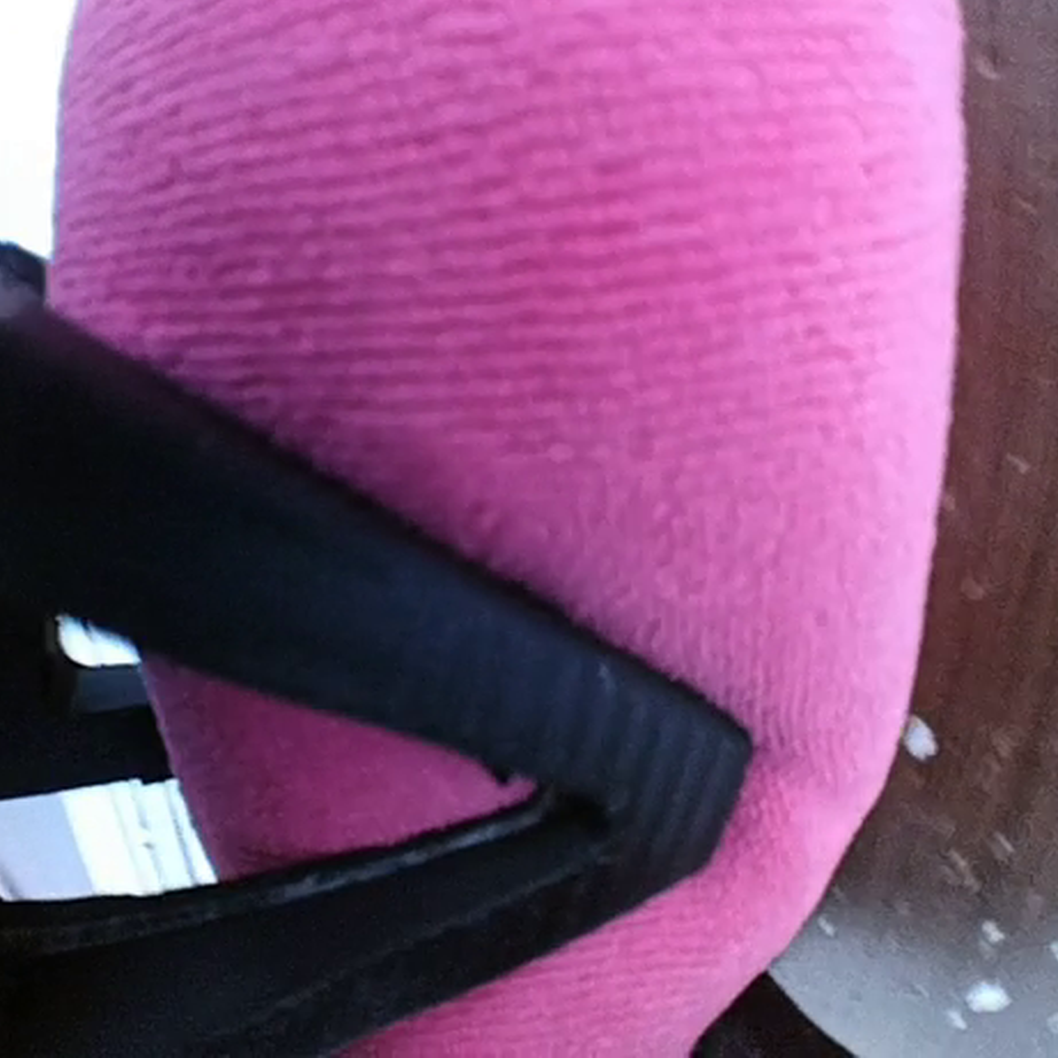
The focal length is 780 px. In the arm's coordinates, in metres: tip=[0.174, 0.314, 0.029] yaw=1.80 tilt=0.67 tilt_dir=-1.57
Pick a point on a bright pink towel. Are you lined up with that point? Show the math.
Bright pink towel: at (568, 244)
Where the gripper would land if it went straight down: (570, 836)
Gap right in the picture ≈ 0.020 m
Gap up in the picture ≈ 0.081 m
Picture right, in the arm's axes = (cos(yaw), sin(yaw)) = (cos(1.80), sin(1.80)) = (-0.227, 0.974)
Picture up, in the arm's axes = (-sin(yaw), cos(yaw)) = (-0.974, -0.227)
Move = gap right * picture right + gap up * picture up = 0.020 * (-0.227, 0.974) + 0.081 * (-0.974, -0.227) = (-0.083, 0.001) m
Goal = tip + move = (0.174, 0.314) + (-0.083, 0.001) = (0.091, 0.315) m
Distance to move = sqrt((-0.083)^2 + 0.001^2) = 0.083 m
Lined up (within 0.02 m)? 0.083 >= 0.02, so no
